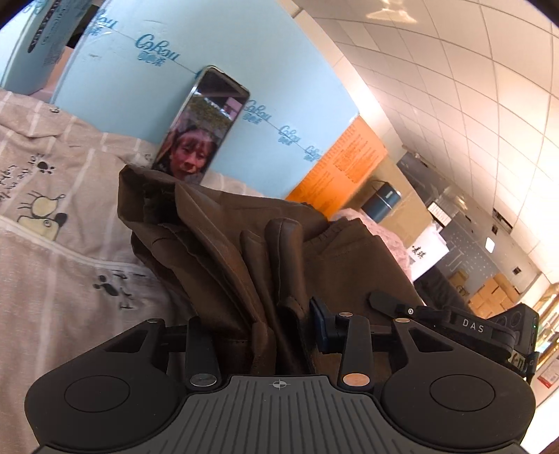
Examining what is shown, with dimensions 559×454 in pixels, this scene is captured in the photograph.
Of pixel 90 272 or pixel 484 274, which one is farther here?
pixel 484 274

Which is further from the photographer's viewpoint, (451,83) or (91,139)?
(451,83)

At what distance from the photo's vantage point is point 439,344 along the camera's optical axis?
0.072 meters

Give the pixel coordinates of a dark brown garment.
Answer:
[245,238]

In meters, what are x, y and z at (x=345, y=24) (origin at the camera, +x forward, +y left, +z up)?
(2.649, -0.906, 3.032)

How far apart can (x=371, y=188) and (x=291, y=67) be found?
45.3cm

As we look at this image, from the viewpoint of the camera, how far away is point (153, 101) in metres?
0.246

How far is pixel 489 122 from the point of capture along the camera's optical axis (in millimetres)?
2064

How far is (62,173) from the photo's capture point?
0.163 metres

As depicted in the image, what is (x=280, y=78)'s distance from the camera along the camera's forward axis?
32.1 cm

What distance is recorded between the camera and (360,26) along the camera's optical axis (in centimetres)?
244.2

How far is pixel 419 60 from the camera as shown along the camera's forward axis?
2250 millimetres

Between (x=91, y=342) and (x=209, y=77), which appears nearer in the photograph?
(x=91, y=342)

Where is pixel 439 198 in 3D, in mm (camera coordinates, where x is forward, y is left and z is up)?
(5647, -3994, 1066)

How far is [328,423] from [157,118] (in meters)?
0.328

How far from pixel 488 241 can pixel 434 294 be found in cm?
477.0

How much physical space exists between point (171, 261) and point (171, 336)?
1.18 inches

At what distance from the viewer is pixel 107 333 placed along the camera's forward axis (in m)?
0.115

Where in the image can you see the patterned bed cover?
[52,244]

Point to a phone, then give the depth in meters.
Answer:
(203,122), 0.282 meters
